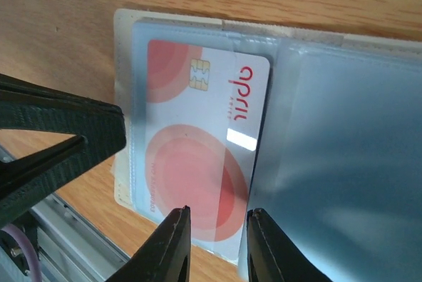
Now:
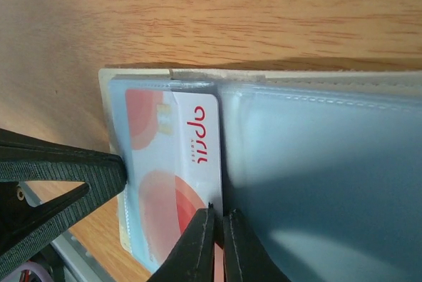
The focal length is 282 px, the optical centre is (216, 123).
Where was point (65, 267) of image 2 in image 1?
[39, 227]
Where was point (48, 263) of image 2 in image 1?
[21, 223]
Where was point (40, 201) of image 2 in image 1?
[13, 156]
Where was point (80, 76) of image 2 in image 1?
[100, 12]
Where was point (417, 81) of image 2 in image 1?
out of view
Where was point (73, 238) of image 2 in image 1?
[50, 197]
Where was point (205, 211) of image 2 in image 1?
on the gripper
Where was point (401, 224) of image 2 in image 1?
out of view
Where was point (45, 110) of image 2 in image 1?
[35, 50]
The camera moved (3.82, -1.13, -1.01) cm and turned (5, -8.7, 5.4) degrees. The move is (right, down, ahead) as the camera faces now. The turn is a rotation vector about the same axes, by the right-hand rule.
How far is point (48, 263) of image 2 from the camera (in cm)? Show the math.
In image 1: (21, 223)
Lens distortion: small
With the camera's turn undone = (21, 223) rotated by (-5, 8.7, -5.4) degrees = (84, 257)
Disparity in x = 84 - 48 = 36 px
Pixels from centre = 84 - 216 = -132 px
Depth = (focal length × move right - pixels from centre × move ahead) / disparity = (282 × 3.82 - (-132) × (-1.01)) / 36 = (1077.24 - 133.32) / 36 = 943.92 / 36 = 26.2 cm
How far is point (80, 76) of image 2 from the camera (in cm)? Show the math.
In image 1: (100, 12)
Lens distortion: small
With the camera's turn undone = (100, 12) rotated by (-5, 8.7, -5.4) degrees = (142, 53)
Disparity in x = 142 - 80 = 62 px
Pixels from centre = 142 - 216 = -74 px
Depth = (focal length × move right - pixels from centre × move ahead) / disparity = (282 × 3.82 - (-74) × (-1.01)) / 62 = (1077.24 - 74.74) / 62 = 1002.5 / 62 = 16.2 cm
